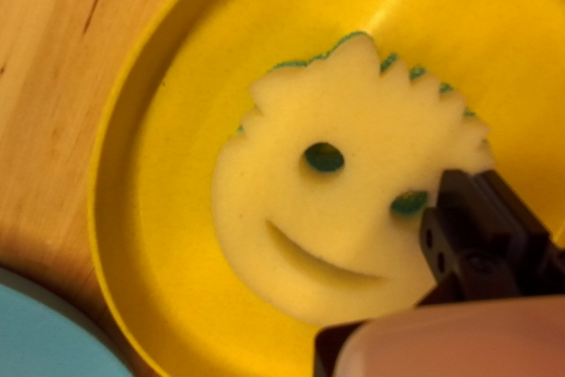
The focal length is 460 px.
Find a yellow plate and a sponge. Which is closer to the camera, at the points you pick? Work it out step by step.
Yellow plate: at (156, 153), depth ≈ 18.6 cm
Sponge: at (354, 210), depth ≈ 15.8 cm
Depths: 15.8 < 18.6
Closer: sponge
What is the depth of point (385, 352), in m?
0.072
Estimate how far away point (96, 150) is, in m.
0.158
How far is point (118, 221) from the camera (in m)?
0.188
